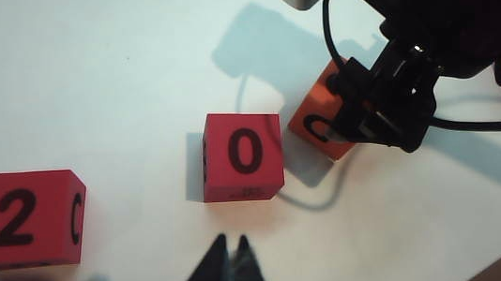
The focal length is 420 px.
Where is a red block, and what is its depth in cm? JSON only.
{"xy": [25, 216], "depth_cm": 24.2}
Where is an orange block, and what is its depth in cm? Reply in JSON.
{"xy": [319, 101], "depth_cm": 30.3}
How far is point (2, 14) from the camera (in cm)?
34.8
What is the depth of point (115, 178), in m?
0.31
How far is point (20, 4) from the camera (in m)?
0.35
